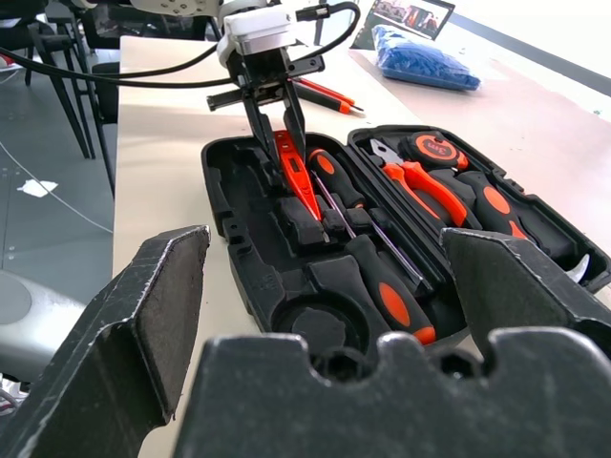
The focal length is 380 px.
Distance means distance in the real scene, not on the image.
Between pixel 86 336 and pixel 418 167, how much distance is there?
0.338 meters

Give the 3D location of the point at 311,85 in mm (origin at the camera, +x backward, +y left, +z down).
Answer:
(-512, -15, -192)

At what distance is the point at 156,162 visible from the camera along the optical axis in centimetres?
35.4

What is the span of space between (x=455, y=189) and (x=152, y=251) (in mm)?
328

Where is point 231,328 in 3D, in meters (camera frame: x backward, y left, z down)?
(-0.235, 0.043, 0.064)

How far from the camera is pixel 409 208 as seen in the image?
1.019 ft

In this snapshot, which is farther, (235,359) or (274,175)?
(274,175)

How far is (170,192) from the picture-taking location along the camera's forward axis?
0.325 m

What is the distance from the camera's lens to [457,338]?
22.4cm

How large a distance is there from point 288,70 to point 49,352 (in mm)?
328

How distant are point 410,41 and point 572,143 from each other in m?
0.298

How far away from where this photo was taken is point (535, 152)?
1.671 ft

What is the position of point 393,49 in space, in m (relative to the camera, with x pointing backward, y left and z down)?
(-0.610, -0.151, -0.288)

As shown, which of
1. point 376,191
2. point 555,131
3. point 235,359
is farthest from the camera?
point 555,131

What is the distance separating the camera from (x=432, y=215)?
310mm

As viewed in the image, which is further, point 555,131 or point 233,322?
point 555,131

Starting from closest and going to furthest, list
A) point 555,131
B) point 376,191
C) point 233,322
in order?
point 233,322, point 376,191, point 555,131

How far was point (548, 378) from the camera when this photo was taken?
0.152ft

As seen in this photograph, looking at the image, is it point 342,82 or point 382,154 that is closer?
point 382,154

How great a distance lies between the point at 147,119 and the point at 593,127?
683mm

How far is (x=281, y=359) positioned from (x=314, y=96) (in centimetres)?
49.4

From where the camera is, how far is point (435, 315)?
0.823ft

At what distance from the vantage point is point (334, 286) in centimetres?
24.4
